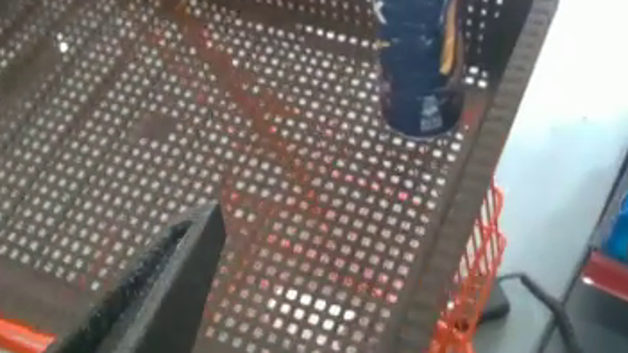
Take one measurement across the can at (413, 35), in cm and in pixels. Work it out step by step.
Real size ≈ 4.8 cm
Endpoints: (380, 35), (458, 35)
Apparent size = 458 - 380 = 78 px
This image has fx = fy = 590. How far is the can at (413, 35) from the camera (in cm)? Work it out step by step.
Depth = focal length × real size / apparent size = 590 × 4.8 / 78 = 36.3 cm
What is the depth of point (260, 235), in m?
0.423
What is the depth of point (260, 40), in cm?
50.2
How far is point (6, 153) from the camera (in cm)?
46.6
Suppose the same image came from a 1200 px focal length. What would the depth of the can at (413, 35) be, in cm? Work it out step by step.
Depth = focal length × real size / apparent size = 1200 × 4.8 / 78 = 73.8 cm
